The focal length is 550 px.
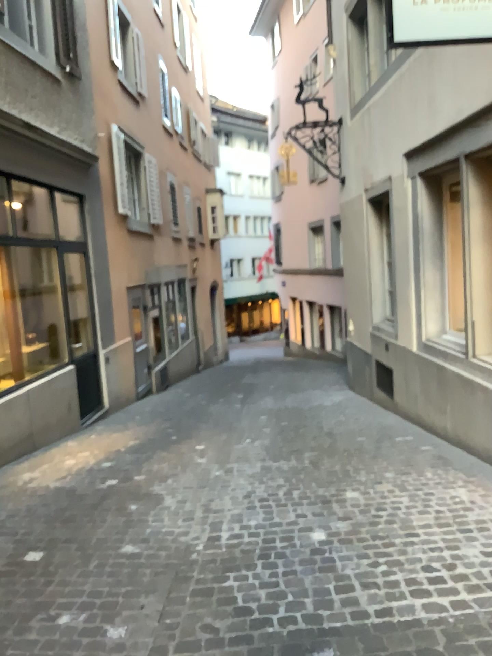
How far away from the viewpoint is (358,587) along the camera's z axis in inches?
100

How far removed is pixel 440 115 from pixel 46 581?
14.4 feet

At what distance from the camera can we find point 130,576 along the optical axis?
2854 mm

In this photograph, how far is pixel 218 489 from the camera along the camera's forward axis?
13.7 ft

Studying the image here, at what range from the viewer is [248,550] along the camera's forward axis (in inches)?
120

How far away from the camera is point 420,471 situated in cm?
412

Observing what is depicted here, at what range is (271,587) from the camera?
2.62 meters

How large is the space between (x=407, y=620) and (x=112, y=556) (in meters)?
1.66

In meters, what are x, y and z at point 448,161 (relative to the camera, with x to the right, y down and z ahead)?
(1.71, -1.34, 4.62)

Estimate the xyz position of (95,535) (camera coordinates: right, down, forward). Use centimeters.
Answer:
(-93, 133, 341)

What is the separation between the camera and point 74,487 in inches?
176

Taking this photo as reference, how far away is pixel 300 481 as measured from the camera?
4176 mm

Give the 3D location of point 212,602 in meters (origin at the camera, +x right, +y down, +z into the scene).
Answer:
(-0.15, 1.29, 2.53)

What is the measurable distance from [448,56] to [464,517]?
3.52 metres

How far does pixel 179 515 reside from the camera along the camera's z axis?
3.67 m
